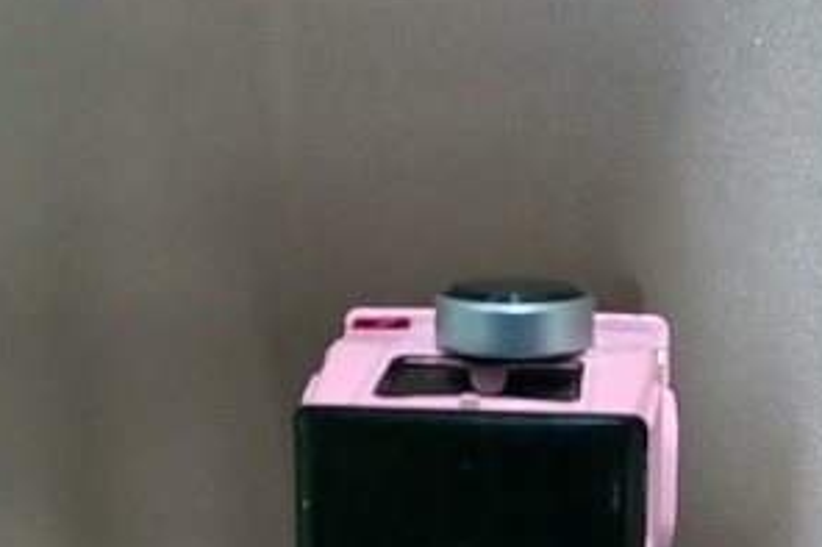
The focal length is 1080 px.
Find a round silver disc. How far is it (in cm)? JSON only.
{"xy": [487, 317], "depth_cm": 13.4}
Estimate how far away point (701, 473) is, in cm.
17.3
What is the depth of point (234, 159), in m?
0.17
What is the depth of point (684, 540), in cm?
17.5
